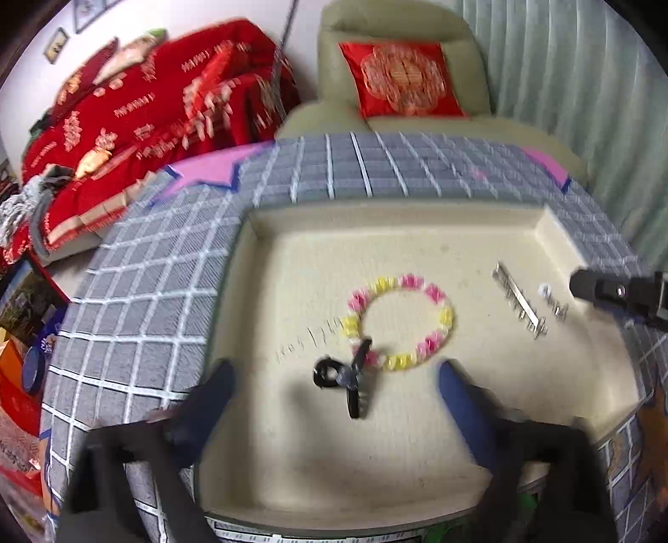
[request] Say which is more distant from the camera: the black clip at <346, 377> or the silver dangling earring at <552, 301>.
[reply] The silver dangling earring.
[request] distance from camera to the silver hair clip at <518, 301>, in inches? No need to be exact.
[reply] 6 in.
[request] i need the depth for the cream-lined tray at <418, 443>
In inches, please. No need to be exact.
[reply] 4 in.
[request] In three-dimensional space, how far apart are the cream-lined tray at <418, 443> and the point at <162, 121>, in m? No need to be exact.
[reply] 1.59 m.
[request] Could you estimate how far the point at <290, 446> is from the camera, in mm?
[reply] 115 mm.
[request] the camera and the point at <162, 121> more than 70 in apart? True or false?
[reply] False.
